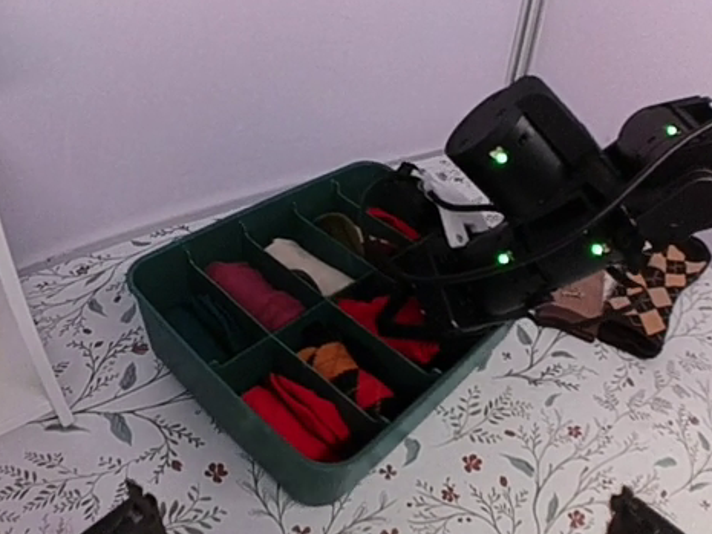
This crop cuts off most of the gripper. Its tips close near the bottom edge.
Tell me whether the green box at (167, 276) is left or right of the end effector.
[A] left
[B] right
A
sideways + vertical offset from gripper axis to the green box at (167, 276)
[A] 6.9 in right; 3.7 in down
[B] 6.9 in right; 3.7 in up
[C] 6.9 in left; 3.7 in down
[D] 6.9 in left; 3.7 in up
C
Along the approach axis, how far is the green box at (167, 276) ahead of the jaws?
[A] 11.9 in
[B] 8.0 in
A
